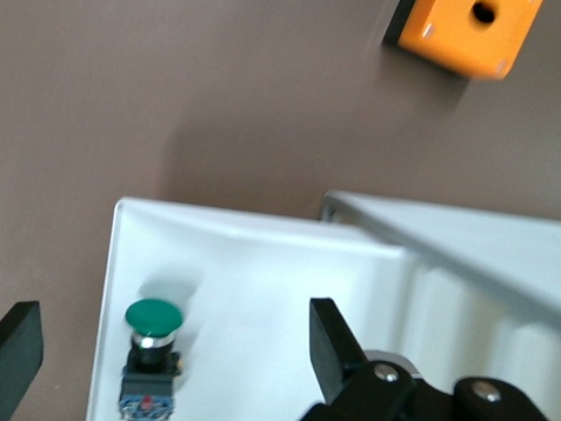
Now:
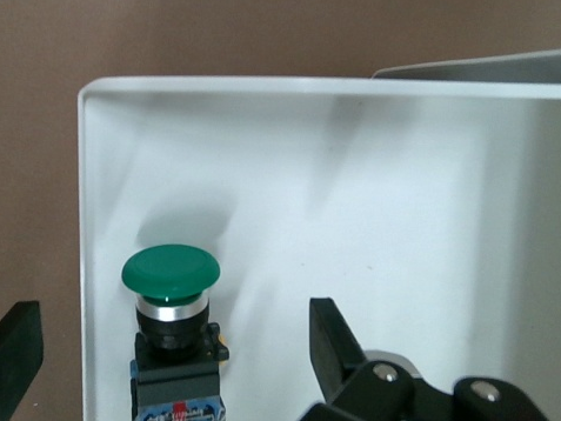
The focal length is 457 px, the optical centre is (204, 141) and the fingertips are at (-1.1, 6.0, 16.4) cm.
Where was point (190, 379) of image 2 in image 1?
[155, 383]
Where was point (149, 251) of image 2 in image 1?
[143, 301]
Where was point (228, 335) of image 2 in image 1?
[187, 360]
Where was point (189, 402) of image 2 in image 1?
[154, 397]
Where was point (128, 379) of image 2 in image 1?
[120, 377]
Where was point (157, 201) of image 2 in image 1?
[153, 271]
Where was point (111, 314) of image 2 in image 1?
[115, 336]
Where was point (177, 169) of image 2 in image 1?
[168, 254]
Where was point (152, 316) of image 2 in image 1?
[138, 342]
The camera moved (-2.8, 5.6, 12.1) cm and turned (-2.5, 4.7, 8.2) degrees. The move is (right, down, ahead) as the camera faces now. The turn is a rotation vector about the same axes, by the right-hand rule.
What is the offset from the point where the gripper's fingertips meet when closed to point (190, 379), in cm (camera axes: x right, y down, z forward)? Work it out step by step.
Same point in image 1: (155, 383)
Lens distortion: small
Corrected for the turn = (155, 383) rotated by (2.5, -4.7, -8.2) degrees = (152, 367)
Shift in x = 152 - 190 = -38 px
Pixels from centre = 152 - 204 = -52 px
Depth = (focal length × move right - pixels from centre × move ahead) / shift = (457 × (-2.8) - (-52) × 12.1) / (-38) = (-1279.6 - (-629.2)) / (-38) = -650.4 / (-38) = 17.1 cm
Right of the camera = (x - centre x) × depth / focal length = (190 - 204) × 17.1 / 457 = -0.5 cm
Down from the camera = (y - centre y) × depth / focal length = (379 - 141) × 17.1 / 457 = 8.9 cm
Offset = (right, down, depth) - fingertips = (-0.5, 8.9, 17.1) - (-1.1, 6.0, 16.4) = (0.6, 2.9, 0.7) cm
Between the fingers? no
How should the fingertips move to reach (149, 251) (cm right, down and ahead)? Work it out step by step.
Same point in image 1: (143, 301)
Lens distortion: small
Corrected for the turn = (143, 301) rotated by (2.5, -4.7, -8.2) degrees = (128, 290)
Shift in y = 290 - 251 = 39 px
Pixels from centre = 290 - 141 = 149 px
Depth = (focal length × move down - pixels from centre × move ahead) / shift = (457 × 5.6 - 149 × 12.1) / 39 = (2559.2 - 1802.9) / 39 = 756.3 / 39 = 19.4 cm
Right of the camera = (x - centre x) × depth / focal length = (149 - 204) × 19.4 / 457 = -2.3 cm
Down from the camera = (y - centre y) × depth / focal length = (251 - 141) × 19.4 / 457 = 4.7 cm
Offset = (right, down, depth) - fingertips = (-2.3, 4.7, 19.4) - (-1.1, 6.0, 16.4) = (-1.2, -1.3, 3.0) cm
Between the fingers? no
